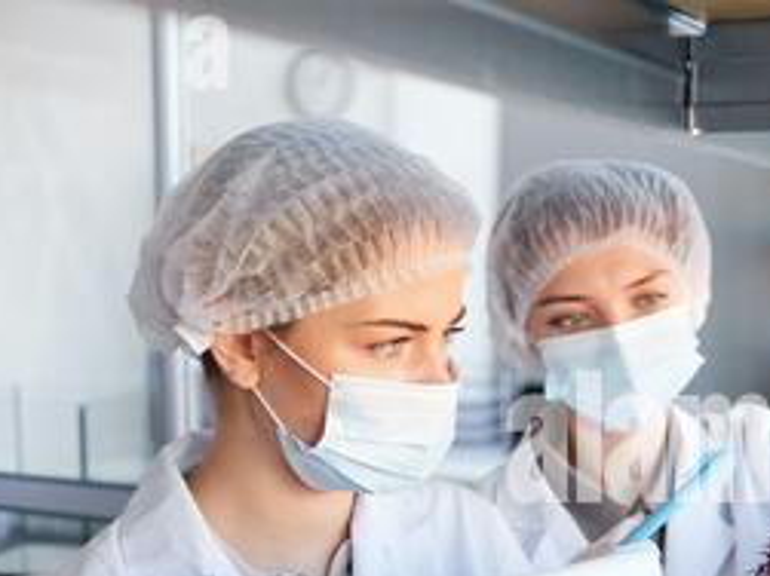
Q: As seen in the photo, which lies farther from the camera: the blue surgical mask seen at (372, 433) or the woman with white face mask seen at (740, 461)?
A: The more distant is the woman with white face mask.
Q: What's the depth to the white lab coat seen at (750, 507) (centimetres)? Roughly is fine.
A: I'd estimate 194 cm.
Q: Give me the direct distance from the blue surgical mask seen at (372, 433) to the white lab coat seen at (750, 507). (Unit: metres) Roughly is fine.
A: Best guess: 0.46 m.
